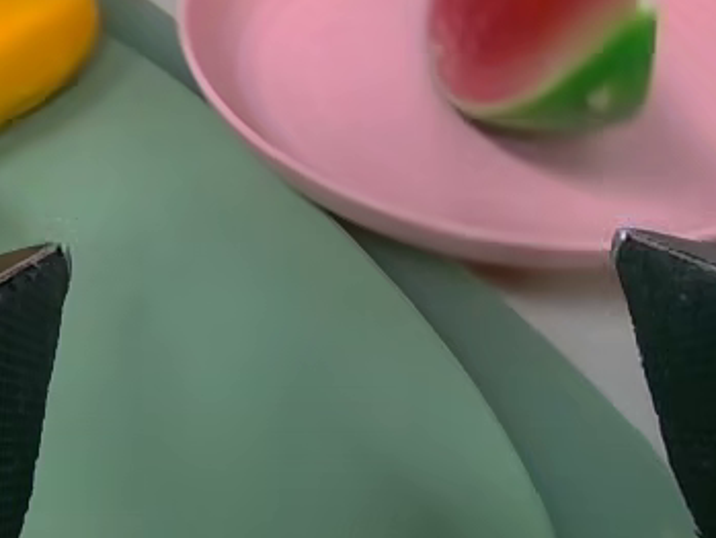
> How far back from the lens is the spot at pixel <378, 247>? Reply in plain English.
Looks like 216 mm.
> How far is the spot at pixel <97, 150> from me, looking through this camera? Reply in plain English.
Depth: 232 mm.
> What's the as-the-crow-flies distance from the spot at pixel <97, 150> to the spot at pixel <561, 475>? Reply in plain English.
About 152 mm apart.
